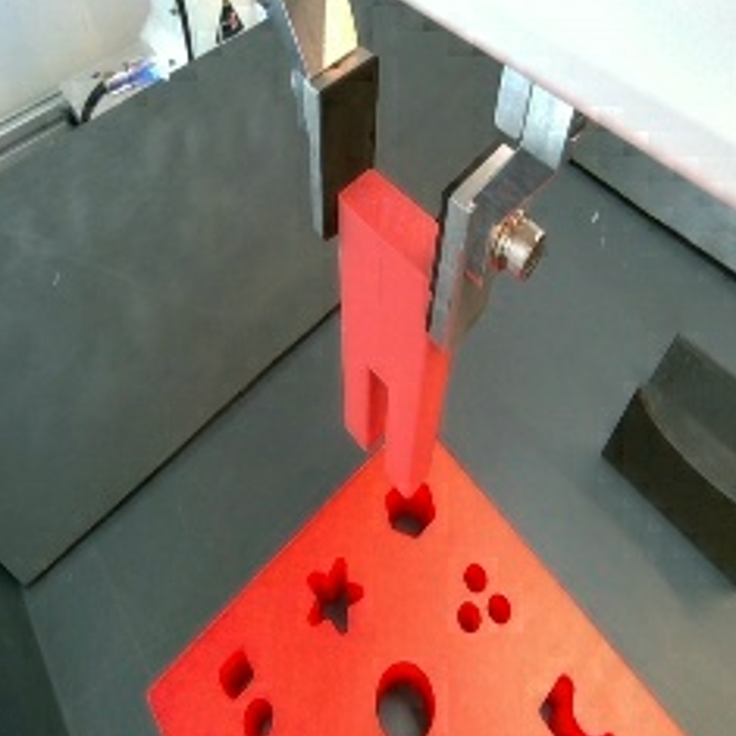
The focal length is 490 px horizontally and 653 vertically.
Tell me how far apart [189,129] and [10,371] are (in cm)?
19.4

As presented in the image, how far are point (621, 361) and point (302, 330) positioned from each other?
0.30 m

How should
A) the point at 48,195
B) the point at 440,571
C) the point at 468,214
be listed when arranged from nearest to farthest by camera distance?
the point at 468,214 → the point at 440,571 → the point at 48,195

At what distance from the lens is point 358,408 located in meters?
0.21

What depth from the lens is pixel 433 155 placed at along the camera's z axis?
516 mm

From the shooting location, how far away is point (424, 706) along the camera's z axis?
323 millimetres

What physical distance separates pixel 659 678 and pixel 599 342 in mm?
223

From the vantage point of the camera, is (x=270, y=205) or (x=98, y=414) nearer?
(x=98, y=414)

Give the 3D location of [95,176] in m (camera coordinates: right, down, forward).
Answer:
(-0.209, -0.110, 0.371)

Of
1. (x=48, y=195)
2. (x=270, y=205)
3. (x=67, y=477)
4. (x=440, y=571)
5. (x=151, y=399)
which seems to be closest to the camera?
(x=440, y=571)

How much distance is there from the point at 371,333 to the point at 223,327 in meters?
0.29

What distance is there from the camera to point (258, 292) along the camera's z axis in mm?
450

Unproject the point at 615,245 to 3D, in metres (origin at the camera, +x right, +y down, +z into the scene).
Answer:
(0.268, -0.100, 0.530)

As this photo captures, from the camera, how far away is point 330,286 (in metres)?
0.49

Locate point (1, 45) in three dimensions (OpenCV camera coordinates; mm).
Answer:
(-496, -328, 650)

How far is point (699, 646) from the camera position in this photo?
350 millimetres

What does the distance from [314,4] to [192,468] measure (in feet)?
1.16

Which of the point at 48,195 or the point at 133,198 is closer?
the point at 48,195

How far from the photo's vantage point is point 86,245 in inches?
14.67

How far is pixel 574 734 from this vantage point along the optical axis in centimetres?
29.5

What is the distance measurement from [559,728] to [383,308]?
0.865 ft

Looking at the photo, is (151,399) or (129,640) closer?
(129,640)

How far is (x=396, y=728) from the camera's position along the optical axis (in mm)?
323
